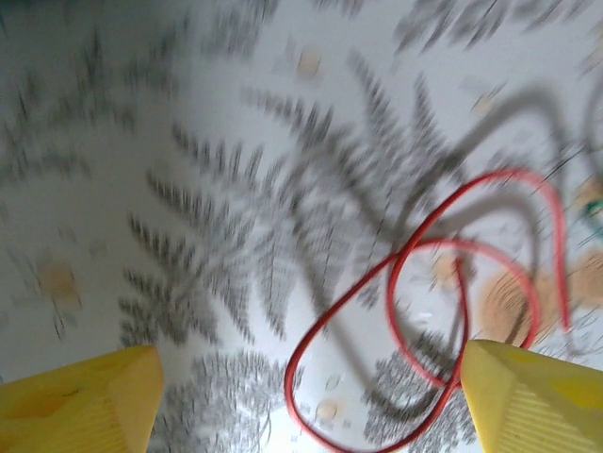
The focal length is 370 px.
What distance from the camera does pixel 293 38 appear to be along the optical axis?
0.136m

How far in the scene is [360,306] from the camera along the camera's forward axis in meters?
0.154

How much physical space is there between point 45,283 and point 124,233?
0.115ft

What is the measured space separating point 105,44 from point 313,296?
0.121m

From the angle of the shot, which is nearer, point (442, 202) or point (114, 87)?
point (114, 87)

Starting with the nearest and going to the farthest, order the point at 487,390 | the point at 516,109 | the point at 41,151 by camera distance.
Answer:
the point at 487,390, the point at 41,151, the point at 516,109

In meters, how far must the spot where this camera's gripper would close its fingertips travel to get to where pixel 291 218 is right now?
0.064

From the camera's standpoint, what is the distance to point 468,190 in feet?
0.501

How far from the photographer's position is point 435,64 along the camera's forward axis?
0.472 feet

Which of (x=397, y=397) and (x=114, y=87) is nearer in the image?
(x=114, y=87)

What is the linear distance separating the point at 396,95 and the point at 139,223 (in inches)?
4.34

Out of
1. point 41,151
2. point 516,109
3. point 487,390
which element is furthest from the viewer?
point 516,109

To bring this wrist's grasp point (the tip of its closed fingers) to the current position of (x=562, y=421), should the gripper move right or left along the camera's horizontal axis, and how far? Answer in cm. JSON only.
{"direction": "right", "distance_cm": 3.9}

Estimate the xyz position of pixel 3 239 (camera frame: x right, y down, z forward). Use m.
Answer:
(-0.110, 0.004, 0.133)

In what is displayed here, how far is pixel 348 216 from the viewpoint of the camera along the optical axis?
5.83 inches

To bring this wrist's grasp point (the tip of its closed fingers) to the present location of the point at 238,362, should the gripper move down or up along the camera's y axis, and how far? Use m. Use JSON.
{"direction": "down", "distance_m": 0.022}

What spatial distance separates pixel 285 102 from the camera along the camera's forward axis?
139 millimetres

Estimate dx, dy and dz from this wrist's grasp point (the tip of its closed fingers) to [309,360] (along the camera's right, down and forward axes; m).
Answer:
(0.000, 0.022, 0.061)

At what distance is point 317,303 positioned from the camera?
0.498ft

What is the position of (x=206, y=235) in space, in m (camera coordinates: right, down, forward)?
(-0.038, 0.003, 0.142)

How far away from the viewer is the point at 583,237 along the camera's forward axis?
163mm

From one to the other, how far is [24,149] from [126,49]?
0.167 ft

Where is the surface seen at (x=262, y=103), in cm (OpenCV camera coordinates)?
(-1.6, -4.6, 13.8)

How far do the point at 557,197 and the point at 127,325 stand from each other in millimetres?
188

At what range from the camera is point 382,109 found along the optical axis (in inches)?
5.66

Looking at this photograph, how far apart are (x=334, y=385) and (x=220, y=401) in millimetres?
48
